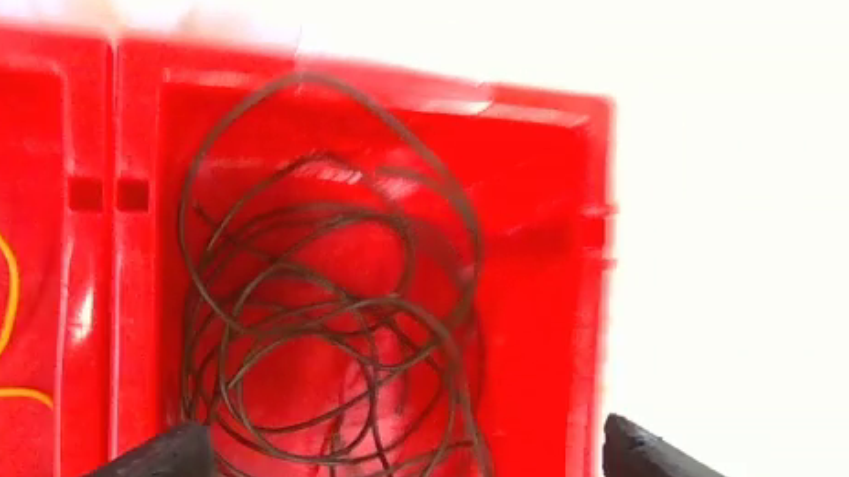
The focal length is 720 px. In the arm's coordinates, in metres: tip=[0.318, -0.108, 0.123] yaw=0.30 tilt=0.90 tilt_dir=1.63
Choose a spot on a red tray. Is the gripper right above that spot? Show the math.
Red tray: at (526, 152)
Where the gripper would land: (323, 399)
Offset right in the picture ≈ 0.043 m
Offset up in the picture ≈ 0.071 m
Picture right, in the arm's axes = (cos(yaw), sin(yaw)) = (cos(0.30), sin(0.30)) = (0.955, 0.296)
Picture up, in the arm's axes = (-sin(yaw), cos(yaw)) = (-0.296, 0.955)
Move = offset right · picture right + offset up · picture up = 0.043 · (0.955, 0.296) + 0.071 · (-0.296, 0.955) = (0.020, 0.081) m
Target = tip + move = (0.318, -0.108) + (0.020, 0.081) = (0.338, -0.027) m
Distance to move = √(0.020² + 0.081²) = 0.083 m
Lined up (within 0.02 m)? 0.083 ≥ 0.02, so no
